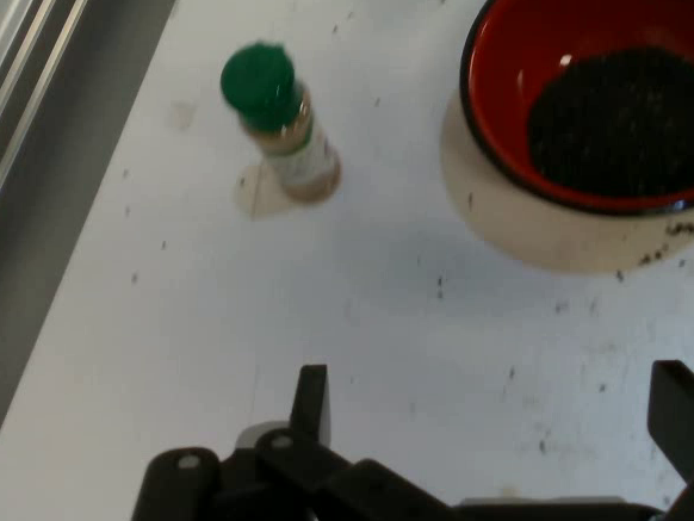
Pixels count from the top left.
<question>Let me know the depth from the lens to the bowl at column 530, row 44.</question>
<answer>Approximately 39.7 centimetres</answer>
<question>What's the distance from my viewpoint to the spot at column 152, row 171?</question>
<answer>Approximately 46.0 centimetres</answer>
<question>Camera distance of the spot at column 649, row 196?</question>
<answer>Approximately 37.3 centimetres</answer>
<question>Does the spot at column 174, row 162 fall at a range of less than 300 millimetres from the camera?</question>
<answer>No</answer>
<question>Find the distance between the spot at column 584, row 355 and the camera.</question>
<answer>Approximately 36.0 centimetres</answer>
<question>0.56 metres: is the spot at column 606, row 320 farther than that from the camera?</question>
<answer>No</answer>
